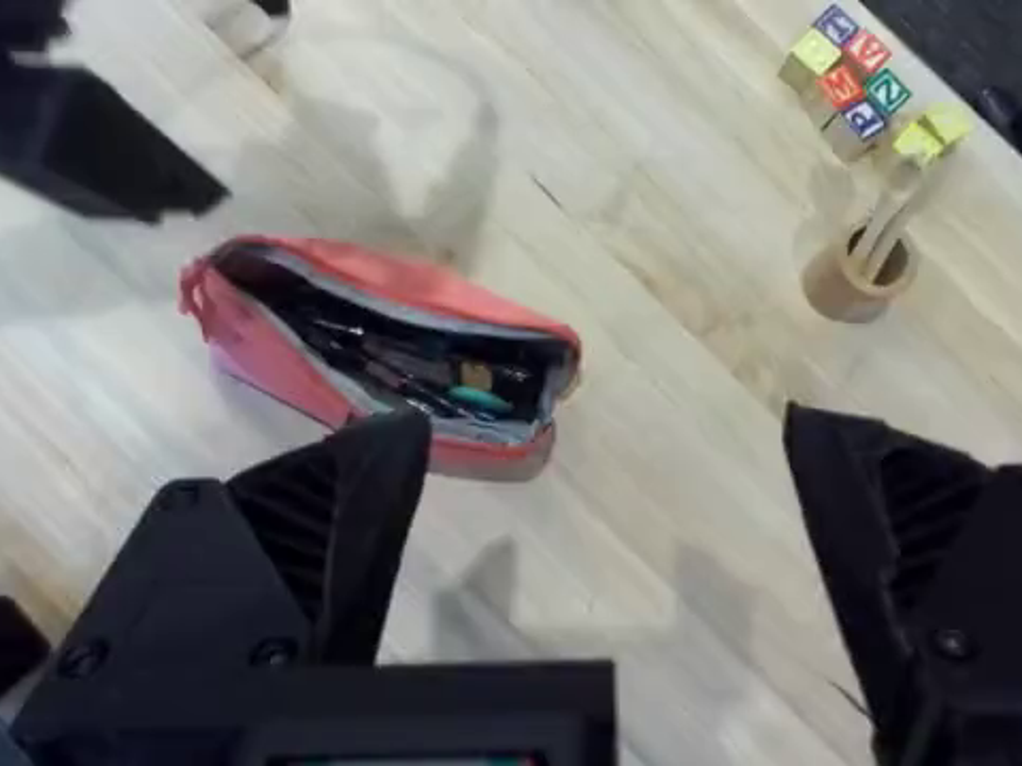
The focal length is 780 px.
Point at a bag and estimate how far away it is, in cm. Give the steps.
Location: (254, 309)
Edge pixels: (185, 266), (552, 416)
Apparent span = sqrt((552 - 185)^2 + (416 - 266)^2) = 396 px
True span ≈ 22.1 cm
Depth = focal length * true span / apparent span = 780 * 22.1 / 396 = 43.5 cm
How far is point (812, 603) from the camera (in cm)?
51.8
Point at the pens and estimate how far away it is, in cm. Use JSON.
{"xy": [371, 352], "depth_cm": 47.8}
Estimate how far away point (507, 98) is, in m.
0.57
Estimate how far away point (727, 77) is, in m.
0.60
